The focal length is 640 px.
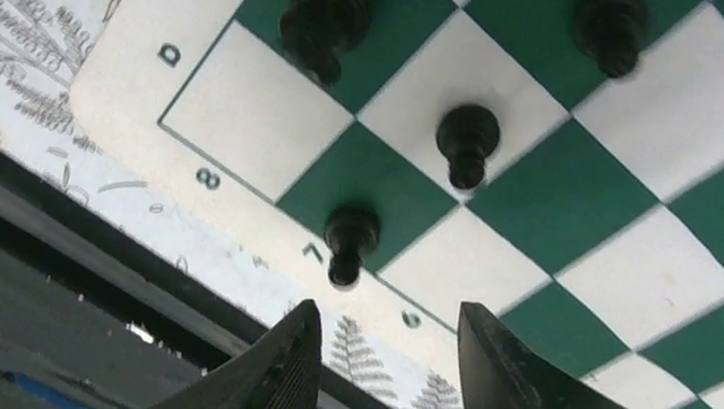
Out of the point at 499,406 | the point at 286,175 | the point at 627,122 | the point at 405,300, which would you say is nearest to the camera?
the point at 499,406

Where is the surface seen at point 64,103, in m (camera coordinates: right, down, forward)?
(-0.078, -0.026, 0.172)

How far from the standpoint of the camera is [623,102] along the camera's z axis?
147 millimetres

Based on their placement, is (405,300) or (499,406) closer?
(499,406)

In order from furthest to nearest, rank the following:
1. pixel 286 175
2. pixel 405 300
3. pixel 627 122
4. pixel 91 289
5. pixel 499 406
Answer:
pixel 91 289 > pixel 405 300 > pixel 286 175 > pixel 627 122 > pixel 499 406

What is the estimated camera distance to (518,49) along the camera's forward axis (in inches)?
5.67

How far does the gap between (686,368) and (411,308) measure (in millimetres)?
90

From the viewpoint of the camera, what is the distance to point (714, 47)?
13.7cm

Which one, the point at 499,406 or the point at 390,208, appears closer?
the point at 499,406

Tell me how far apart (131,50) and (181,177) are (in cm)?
3.7

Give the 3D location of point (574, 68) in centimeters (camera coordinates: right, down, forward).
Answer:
(4.9, -3.1, 14.4)

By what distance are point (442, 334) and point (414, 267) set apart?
0.097 feet

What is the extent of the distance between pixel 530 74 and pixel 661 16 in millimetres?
30

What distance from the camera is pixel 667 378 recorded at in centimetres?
19.8

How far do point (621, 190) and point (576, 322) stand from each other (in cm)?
4.9

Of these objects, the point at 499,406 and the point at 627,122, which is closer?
the point at 499,406

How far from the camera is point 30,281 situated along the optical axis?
0.21m

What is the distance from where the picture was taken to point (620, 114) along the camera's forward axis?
14.9cm

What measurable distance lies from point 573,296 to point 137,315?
0.14 metres

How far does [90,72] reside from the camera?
16.3 centimetres

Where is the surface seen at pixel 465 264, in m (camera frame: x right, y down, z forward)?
(0.030, 0.017, 0.183)

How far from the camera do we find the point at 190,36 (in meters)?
0.15

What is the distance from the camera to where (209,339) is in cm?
22.5
